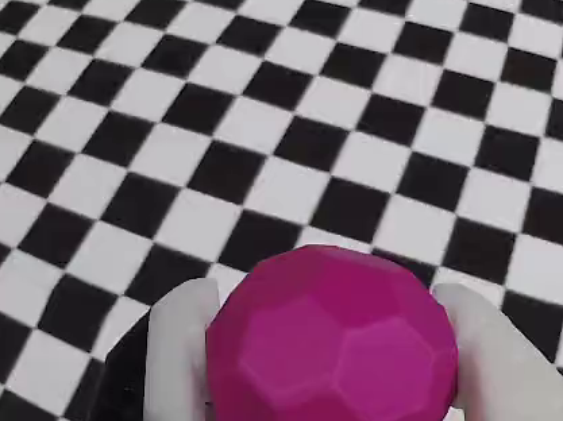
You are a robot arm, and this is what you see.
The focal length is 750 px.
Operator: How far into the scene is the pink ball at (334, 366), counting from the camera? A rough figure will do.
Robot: 9cm
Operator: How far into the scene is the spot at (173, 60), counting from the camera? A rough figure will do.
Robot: 26cm
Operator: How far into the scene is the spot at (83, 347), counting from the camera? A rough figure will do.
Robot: 20cm
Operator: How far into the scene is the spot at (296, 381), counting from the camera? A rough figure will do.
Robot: 9cm
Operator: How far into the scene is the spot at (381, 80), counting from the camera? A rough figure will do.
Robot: 25cm
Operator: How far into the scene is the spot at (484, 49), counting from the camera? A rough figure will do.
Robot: 26cm
